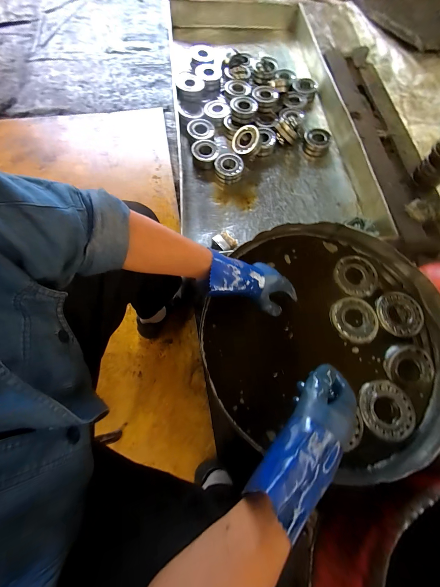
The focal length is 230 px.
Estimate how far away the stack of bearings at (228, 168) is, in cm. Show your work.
Opposite edges: (228, 153), (228, 184)
Physical span ≈ 13.3 cm
Span in the image = 184 - 153 = 31 px
Distance from the camera = focal length × physical span / span in the image = 230 × 13.3 / 31 = 98.7 cm
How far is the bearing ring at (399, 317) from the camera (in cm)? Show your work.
Opposite edges: (376, 314), (423, 314)
Physical span ≈ 12.1 cm
Span in the image = 423 - 376 = 47 px
Distance from the camera = focal length × physical span / span in the image = 230 × 12.1 / 47 = 59.2 cm
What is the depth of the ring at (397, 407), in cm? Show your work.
Opposite edges: (387, 380), (387, 442)
Physical span ≈ 13.9 cm
Span in the image = 442 - 380 = 62 px
Distance from the camera = focal length × physical span / span in the image = 230 × 13.9 / 62 = 51.6 cm
